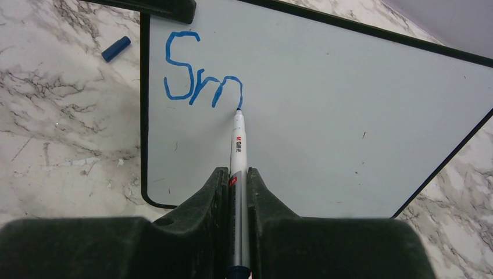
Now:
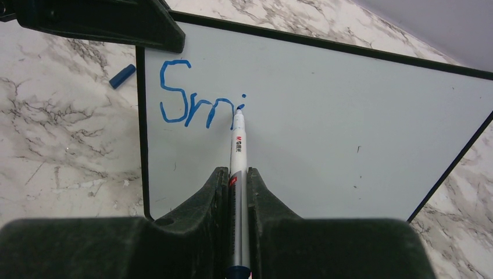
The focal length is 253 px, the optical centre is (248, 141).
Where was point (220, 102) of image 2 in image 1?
[228, 80]
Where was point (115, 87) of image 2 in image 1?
[108, 60]
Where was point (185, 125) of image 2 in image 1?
[190, 103]
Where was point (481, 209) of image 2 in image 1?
[466, 197]
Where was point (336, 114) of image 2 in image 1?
[346, 98]
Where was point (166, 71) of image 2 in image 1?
[173, 43]
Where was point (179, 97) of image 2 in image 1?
[185, 72]
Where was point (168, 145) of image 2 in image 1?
[170, 124]
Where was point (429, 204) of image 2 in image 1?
[420, 191]
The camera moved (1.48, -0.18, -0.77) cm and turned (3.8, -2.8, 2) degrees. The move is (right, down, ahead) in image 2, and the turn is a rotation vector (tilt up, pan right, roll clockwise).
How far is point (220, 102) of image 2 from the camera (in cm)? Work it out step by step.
Match in image 1: (228, 80)
Lens distortion: small
Corrected for the turn = (228, 80) rotated by (-3.8, 2.8, -2) degrees = (239, 98)
Shift in x = 239 - 220 = 19 px
Pixels from centre = 239 - 248 = -9 px
Depth = (focal length * move right - pixels from centre * move ahead) / shift = (253 * 1.48 - (-9) * (-0.77)) / 19 = (374.44 - 6.93) / 19 = 367.51 / 19 = 19.3 cm
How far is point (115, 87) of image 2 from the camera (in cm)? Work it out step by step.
Match in image 1: (108, 60)
Lens distortion: small
Corrected for the turn = (108, 60) rotated by (-3.8, 2.8, -2) degrees = (124, 84)
Shift in x = 124 - 115 = 9 px, too small to triangulate
Estimated depth ≈ 33.4 cm
